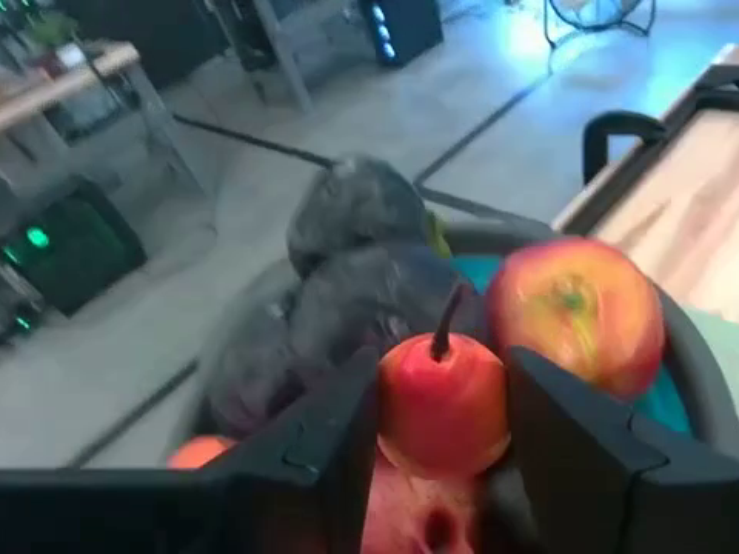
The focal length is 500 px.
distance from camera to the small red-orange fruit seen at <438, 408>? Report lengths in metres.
0.10 m.
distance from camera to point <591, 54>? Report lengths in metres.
2.82 m.
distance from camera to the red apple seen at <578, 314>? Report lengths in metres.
0.13 m.
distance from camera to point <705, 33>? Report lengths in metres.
2.56 m.
